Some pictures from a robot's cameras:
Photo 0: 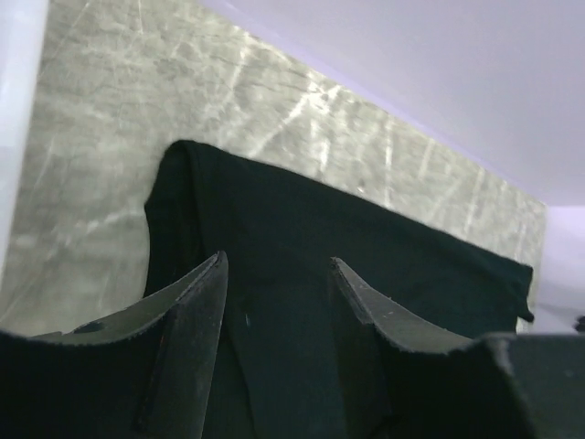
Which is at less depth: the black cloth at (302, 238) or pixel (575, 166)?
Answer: Pretty sure it's the black cloth at (302, 238).
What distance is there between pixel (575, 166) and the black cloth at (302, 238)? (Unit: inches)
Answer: ~17.0 inches
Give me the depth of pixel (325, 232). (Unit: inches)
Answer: I'd estimate 13.5 inches.
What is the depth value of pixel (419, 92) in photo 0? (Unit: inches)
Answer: About 14.2 inches from the camera.
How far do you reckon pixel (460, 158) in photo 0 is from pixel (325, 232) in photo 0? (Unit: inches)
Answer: 11.4 inches or so.
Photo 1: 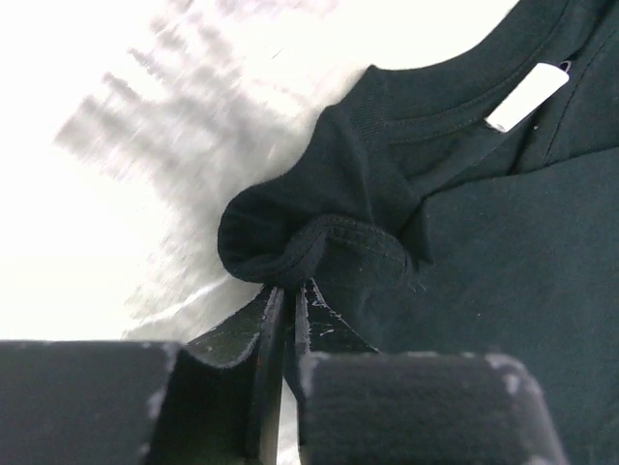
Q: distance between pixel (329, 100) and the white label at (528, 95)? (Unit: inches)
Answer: Straight line: 3.3 inches.
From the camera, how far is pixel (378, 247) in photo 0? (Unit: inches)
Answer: 15.4 inches, roughly.
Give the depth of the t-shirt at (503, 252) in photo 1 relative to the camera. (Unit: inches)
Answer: The depth is 7.1 inches.
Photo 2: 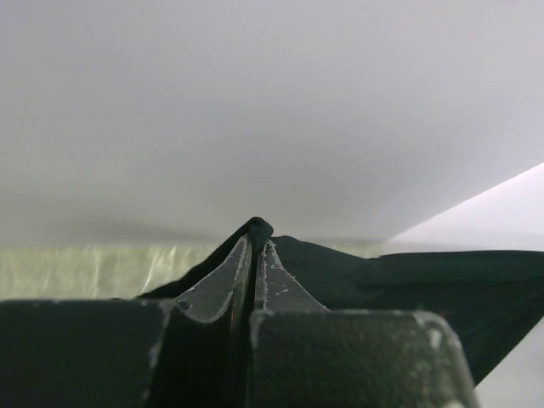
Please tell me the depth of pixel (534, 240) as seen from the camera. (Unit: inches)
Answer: Its depth is about 29.1 inches.
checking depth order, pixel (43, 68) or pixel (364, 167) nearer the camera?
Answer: Pretty sure it's pixel (43, 68).
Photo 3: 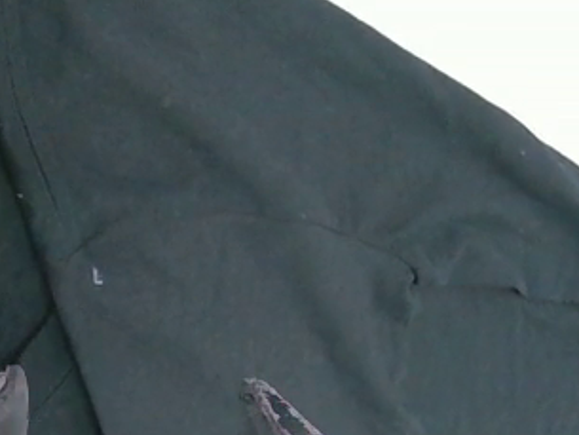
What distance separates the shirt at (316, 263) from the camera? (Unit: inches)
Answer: The depth is 13.8 inches.
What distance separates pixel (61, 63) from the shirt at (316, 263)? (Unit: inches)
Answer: 6.3 inches or so.
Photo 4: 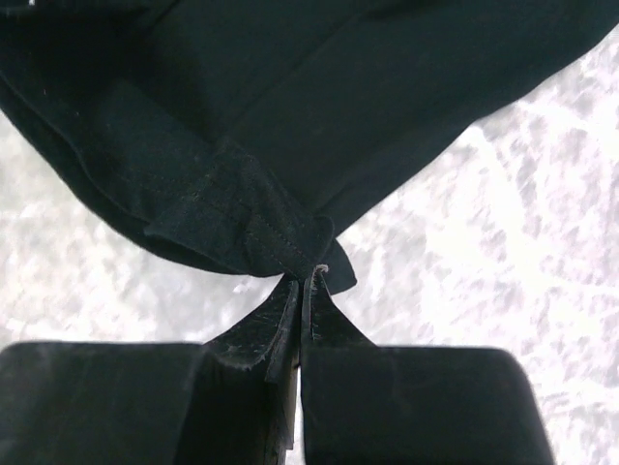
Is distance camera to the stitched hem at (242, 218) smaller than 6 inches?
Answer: No
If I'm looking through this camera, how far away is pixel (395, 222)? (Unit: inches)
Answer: The depth is 10.5 inches.
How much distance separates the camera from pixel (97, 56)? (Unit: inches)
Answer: 7.6 inches from the camera.
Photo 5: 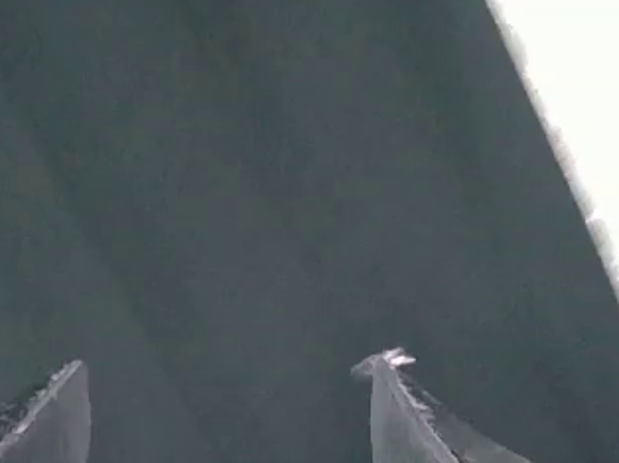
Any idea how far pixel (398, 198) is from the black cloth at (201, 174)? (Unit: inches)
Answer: Close to 2.8 inches.
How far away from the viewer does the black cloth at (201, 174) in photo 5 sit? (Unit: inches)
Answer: The depth is 10.8 inches.
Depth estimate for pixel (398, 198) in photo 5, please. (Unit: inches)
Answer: Close to 11.2 inches.
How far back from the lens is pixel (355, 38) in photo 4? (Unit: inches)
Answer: Roughly 8.6 inches.
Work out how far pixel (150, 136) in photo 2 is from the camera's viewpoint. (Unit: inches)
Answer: It's about 10.9 inches away.
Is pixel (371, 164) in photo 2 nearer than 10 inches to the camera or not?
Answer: No
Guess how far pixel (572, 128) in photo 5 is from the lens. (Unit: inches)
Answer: Roughly 11.9 inches from the viewpoint.
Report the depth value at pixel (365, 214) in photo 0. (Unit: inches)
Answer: 14.9 inches, roughly.
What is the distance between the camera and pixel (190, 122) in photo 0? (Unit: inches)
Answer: Close to 10.2 inches.
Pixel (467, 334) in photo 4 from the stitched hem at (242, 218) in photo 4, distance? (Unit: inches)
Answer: Estimated: 8.6 inches.
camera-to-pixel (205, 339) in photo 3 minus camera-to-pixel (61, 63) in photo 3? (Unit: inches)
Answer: Looks like 2.7 inches.
